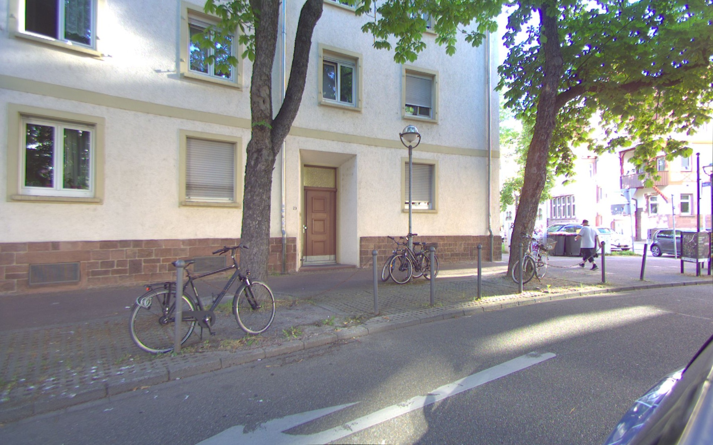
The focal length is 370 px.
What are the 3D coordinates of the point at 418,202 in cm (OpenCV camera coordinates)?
(231, -51, 1270)

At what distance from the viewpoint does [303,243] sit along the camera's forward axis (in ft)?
36.9

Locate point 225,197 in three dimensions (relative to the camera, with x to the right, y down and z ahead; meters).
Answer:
(-3.25, -0.53, 9.52)

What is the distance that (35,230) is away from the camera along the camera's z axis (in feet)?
23.6

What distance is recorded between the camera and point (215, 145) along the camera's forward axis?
372 inches

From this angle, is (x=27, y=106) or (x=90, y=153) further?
(x=90, y=153)

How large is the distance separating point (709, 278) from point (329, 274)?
10.2 meters

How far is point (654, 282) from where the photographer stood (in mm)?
9078

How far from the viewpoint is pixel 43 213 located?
23.9 ft

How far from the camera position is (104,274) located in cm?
783

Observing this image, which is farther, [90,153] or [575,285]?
[575,285]

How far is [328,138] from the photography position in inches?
433

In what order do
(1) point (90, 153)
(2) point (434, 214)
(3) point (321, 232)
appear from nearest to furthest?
1. (1) point (90, 153)
2. (3) point (321, 232)
3. (2) point (434, 214)

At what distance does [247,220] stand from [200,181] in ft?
12.2

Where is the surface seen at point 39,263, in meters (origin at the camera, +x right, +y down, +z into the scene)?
(-6.09, 0.85, 7.19)

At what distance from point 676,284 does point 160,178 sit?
1288cm

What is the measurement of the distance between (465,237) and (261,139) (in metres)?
9.12

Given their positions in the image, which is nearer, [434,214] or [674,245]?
[434,214]

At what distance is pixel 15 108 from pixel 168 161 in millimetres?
2778

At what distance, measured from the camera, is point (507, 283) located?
8.74 meters

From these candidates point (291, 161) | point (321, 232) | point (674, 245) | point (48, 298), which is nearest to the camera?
point (48, 298)

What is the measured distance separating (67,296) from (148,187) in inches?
106

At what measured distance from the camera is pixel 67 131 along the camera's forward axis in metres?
8.00
